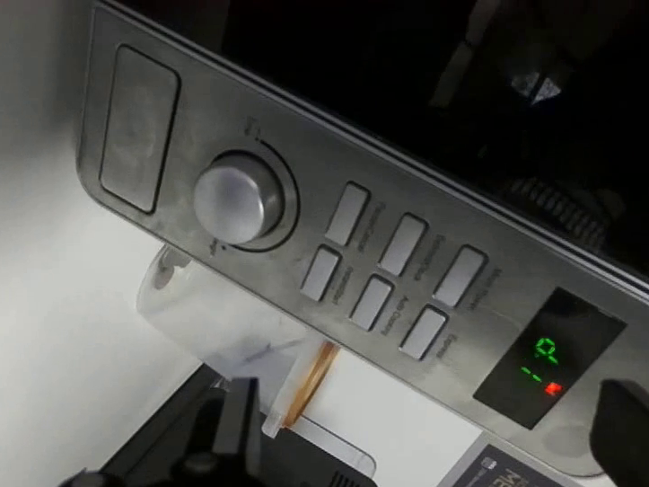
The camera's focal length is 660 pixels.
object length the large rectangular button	2 inches.
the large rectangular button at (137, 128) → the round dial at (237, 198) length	2 inches.
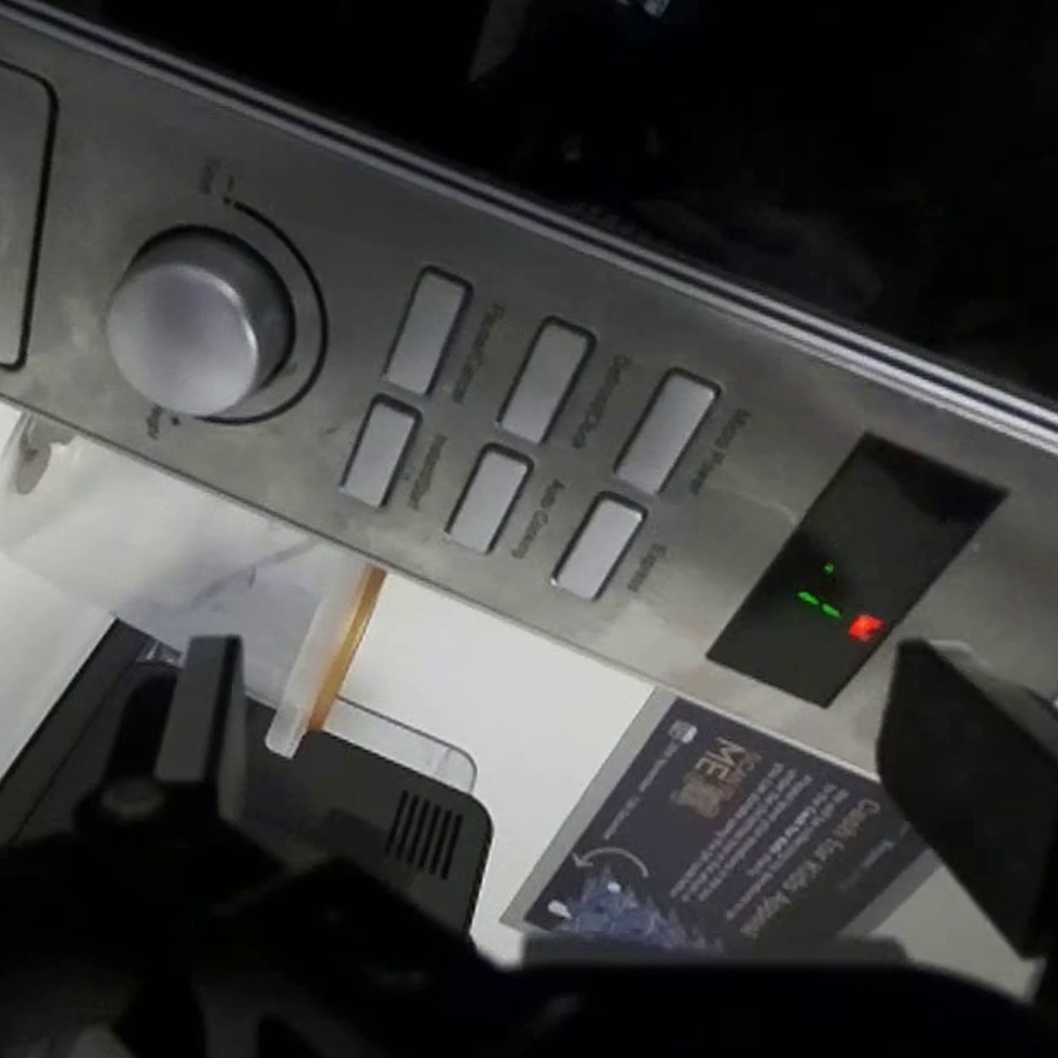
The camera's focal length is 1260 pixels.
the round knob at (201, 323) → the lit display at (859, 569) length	5 inches.
